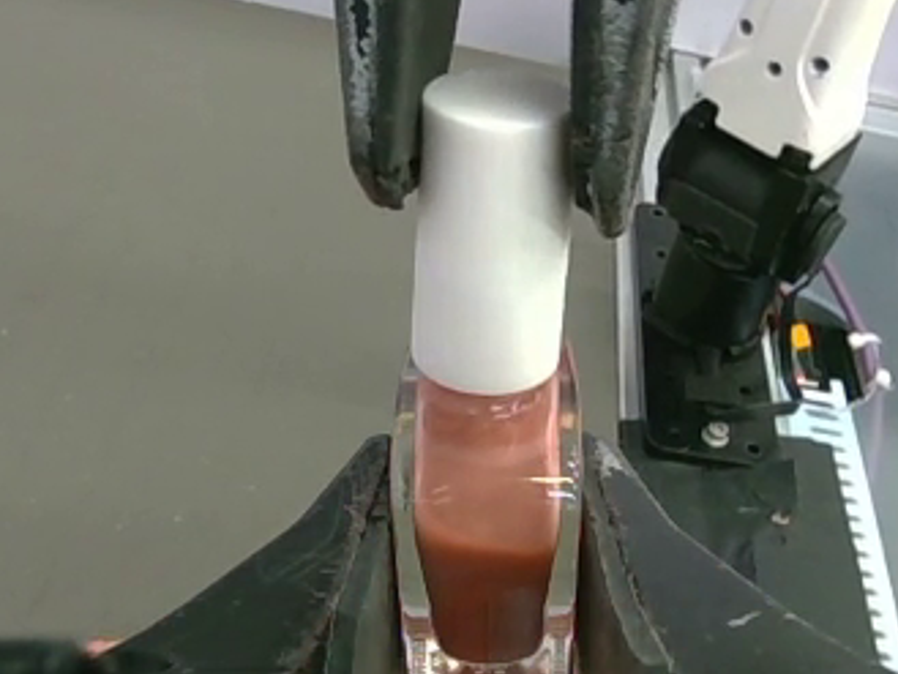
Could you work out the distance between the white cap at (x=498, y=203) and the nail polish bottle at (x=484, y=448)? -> roughly 0.027 m
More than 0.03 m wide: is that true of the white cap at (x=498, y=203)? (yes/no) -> no
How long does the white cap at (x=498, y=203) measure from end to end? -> roughly 0.032 m
